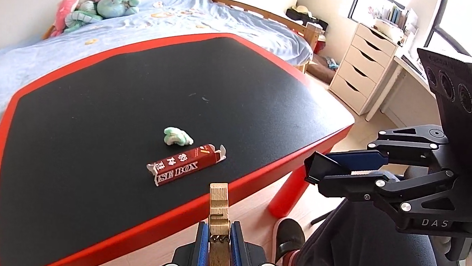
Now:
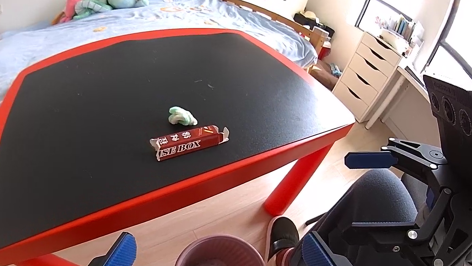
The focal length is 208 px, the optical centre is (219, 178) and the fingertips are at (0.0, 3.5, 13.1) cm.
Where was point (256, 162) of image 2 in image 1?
[255, 178]
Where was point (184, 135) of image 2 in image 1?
[180, 158]
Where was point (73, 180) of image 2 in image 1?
[75, 210]
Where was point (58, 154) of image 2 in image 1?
[58, 183]
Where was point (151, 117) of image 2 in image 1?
[147, 139]
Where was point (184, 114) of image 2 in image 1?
[179, 135]
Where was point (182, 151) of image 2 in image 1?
[179, 175]
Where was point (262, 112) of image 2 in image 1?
[260, 123]
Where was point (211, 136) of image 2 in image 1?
[207, 156]
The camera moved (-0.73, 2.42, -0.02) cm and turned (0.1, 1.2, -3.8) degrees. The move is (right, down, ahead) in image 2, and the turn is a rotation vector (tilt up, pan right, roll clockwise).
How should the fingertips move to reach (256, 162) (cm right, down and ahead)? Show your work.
Match in image 1: (255, 178)
Lens distortion: small
With the camera's turn undone = (255, 178) rotated by (-0.1, -1.2, 3.8) degrees = (250, 181)
Disparity in y = 181 - 162 = 19 px
Pixels from centre = 181 - 178 = 3 px
Depth = (focal length · move down - pixels from centre · move ahead) / disparity = (208 · 2.42 - 3 · (-0.02)) / 19 = (503.36 - (-0.06)) / 19 = 503.42 / 19 = 26.5 cm
Right of the camera = (x - centre x) · depth / focal length = (256 - 219) · 26.5 / 208 = 4.7 cm
Down from the camera = (y - centre y) · depth / focal length = (162 - 178) · 26.5 / 208 = -2.0 cm
Offset = (right, down, depth) - fingertips = (4.7, -2.0, 26.5) - (0.0, 3.5, 13.1) = (4.7, -5.5, 13.4) cm
Is that point where the fingertips would close? no
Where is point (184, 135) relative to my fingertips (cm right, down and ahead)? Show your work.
Match in image 1: (180, 158)
Lens distortion: small
With the camera's turn undone = (180, 158) rotated by (-0.1, -1.2, 3.8) degrees = (177, 156)
Disparity in y = 156 - 135 = 21 px
Pixels from centre = 156 - 178 = -22 px
Depth = (focal length · move down - pixels from centre · move ahead) / disparity = (208 · 2.42 - (-22) · (-0.02)) / 21 = (503.36 - 0.44) / 21 = 502.92 / 21 = 23.9 cm
Right of the camera = (x - centre x) · depth / focal length = (184 - 219) · 23.9 / 208 = -4.0 cm
Down from the camera = (y - centre y) · depth / focal length = (135 - 178) · 23.9 / 208 = -4.9 cm
Offset = (right, down, depth) - fingertips = (-4.0, -4.9, 23.9) - (0.0, 3.5, 13.1) = (-4.0, -8.4, 10.8) cm
Is that point where the fingertips would close? no
